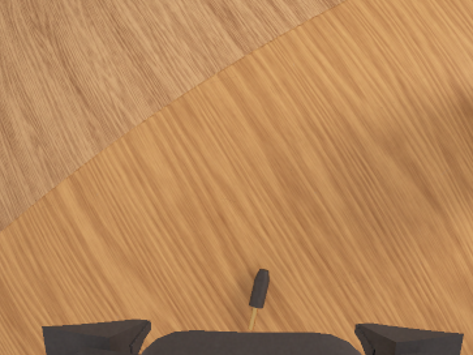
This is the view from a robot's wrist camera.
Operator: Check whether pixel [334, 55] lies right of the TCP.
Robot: Yes
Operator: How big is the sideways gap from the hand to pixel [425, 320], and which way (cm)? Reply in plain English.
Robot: The lateral offset of pixel [425, 320] from the gripper fingertips is 12.8 cm to the right.
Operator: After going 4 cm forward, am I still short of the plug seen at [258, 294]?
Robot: Yes
